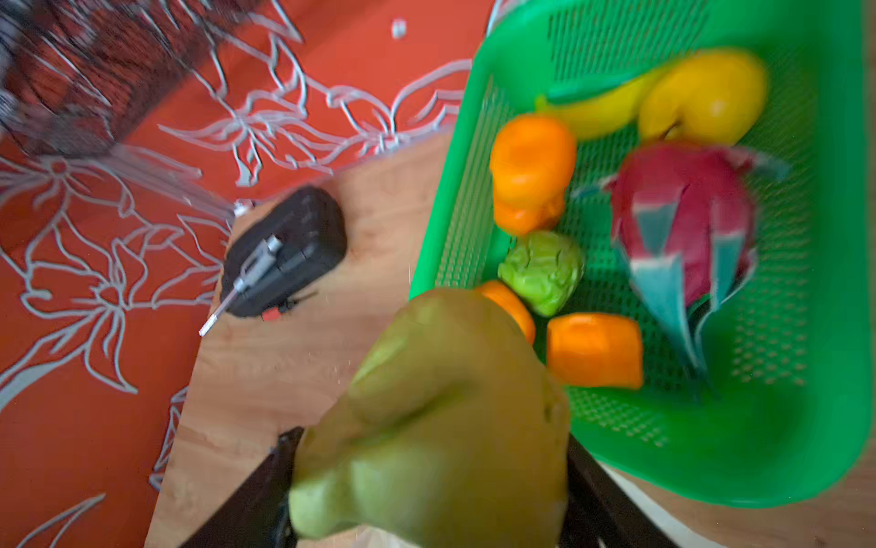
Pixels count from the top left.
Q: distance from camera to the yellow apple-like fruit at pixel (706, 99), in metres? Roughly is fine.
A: 0.23 metres
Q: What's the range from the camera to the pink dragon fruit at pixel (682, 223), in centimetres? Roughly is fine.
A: 20 centimetres
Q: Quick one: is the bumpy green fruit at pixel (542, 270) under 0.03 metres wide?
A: no
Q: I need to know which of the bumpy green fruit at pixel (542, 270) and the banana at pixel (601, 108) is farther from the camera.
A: the banana
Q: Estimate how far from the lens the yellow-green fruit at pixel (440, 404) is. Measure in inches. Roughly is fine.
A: 3 inches
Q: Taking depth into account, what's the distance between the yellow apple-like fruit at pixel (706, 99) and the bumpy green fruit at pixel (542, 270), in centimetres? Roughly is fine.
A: 17 centimetres
